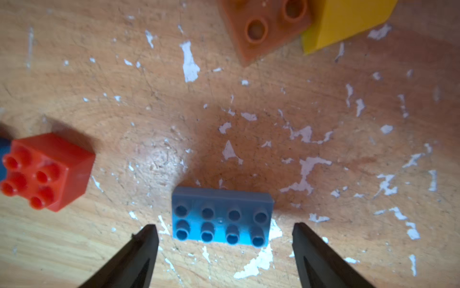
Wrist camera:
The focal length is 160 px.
Report the depth value at the flat light-blue studded plastic brick. (in cm) Round it.
10cm
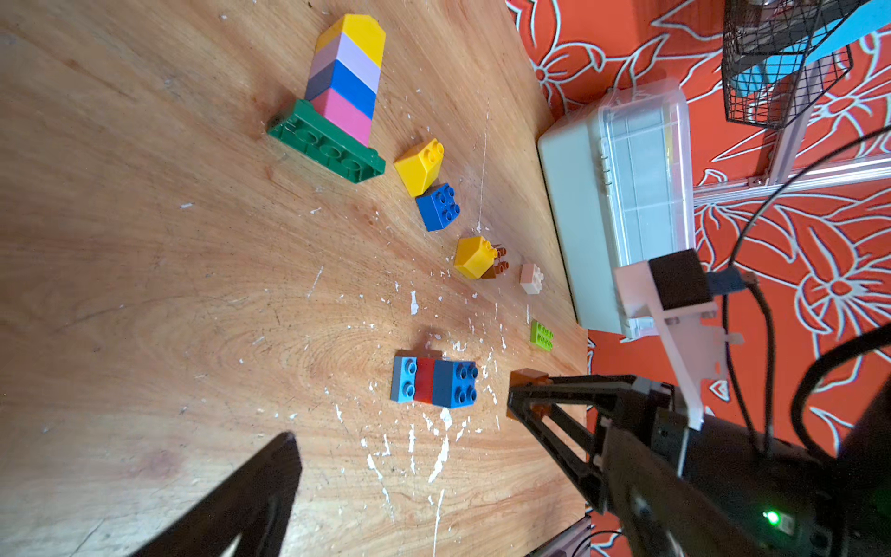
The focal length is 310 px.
Report the depth value at the tower seen at <343, 87>. (in cm) Round it.
19cm
